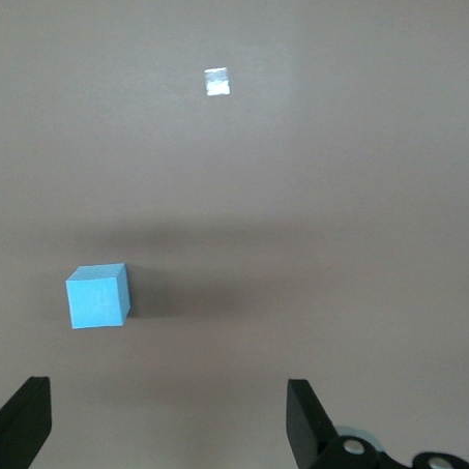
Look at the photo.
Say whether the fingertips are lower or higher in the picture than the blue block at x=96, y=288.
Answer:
lower
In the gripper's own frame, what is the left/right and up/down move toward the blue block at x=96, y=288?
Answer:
left: 11.0 cm, down: 3.0 cm
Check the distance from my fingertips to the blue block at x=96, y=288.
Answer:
33.8 cm
